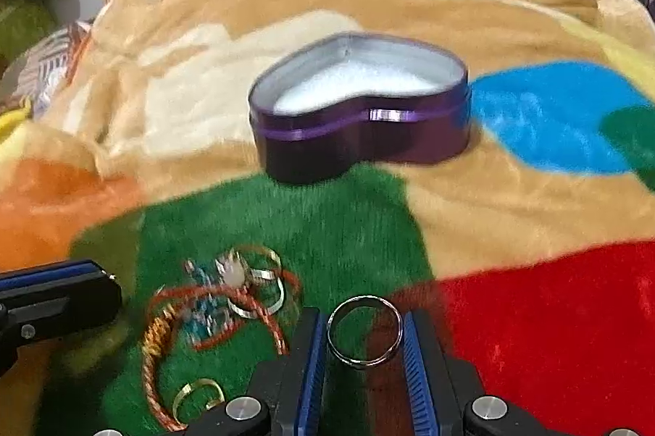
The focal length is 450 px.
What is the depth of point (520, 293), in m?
0.134
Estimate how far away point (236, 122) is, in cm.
24.6
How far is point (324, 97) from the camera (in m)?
0.209
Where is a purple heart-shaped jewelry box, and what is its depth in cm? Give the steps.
Location: (353, 98)
Edges: (251, 120), (468, 85)
Apparent span = sqrt((468 - 251)^2 + (120 - 85)^2) = 220 px
True span ≈ 9.4 cm
Depth = focal length * true span / apparent span = 450 * 9.4 / 220 = 19.2 cm
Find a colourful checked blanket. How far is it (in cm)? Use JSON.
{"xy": [619, 265], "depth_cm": 13.1}
